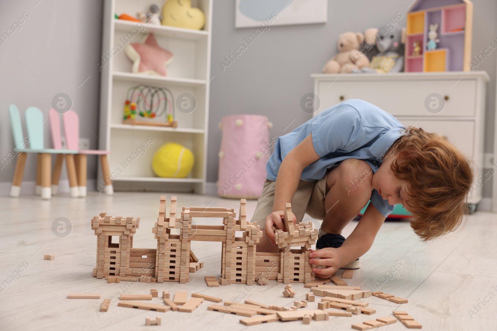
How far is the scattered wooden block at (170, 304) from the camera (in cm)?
66.7
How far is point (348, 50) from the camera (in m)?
2.553
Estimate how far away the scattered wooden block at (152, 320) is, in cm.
59.1
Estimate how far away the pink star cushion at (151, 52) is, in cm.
276.2
